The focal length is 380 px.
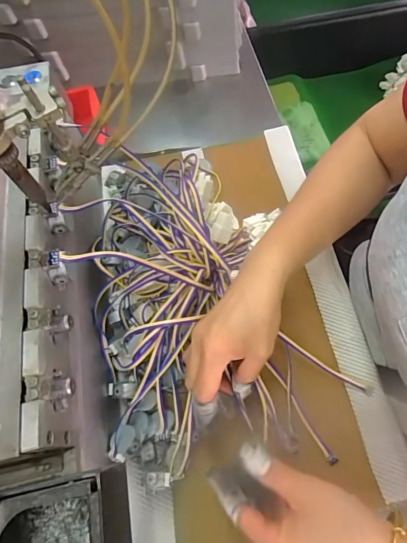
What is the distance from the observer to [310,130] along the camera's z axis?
2.850ft

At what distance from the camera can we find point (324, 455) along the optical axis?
0.368 meters

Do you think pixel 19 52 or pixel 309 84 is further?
pixel 309 84

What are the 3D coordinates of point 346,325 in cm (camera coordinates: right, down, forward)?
(16.1, 5.8, 41.3)

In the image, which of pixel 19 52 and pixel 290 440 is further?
pixel 19 52

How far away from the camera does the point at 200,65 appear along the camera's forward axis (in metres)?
0.621

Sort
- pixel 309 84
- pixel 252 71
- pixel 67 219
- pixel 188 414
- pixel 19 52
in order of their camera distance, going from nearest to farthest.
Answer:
pixel 67 219
pixel 188 414
pixel 19 52
pixel 252 71
pixel 309 84

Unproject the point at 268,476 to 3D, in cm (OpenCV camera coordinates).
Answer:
(5.0, 15.0, 28.7)

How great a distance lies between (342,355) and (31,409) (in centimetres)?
29.8

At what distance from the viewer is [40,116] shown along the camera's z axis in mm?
224

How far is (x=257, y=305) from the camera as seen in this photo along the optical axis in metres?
0.317

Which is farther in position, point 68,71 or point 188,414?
point 68,71

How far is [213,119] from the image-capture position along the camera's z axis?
710 mm

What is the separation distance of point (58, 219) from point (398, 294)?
25.7 centimetres

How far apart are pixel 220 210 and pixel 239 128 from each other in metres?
0.406

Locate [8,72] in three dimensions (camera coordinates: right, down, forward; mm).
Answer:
(-233, -243, 470)

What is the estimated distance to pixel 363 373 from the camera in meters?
0.389

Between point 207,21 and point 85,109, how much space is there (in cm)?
23.1

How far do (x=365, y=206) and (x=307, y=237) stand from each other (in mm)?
87

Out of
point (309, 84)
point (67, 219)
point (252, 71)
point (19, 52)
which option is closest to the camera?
point (67, 219)

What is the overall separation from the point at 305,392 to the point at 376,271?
18.5 cm

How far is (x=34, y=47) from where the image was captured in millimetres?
584

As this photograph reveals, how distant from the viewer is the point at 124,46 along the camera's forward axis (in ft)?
0.752
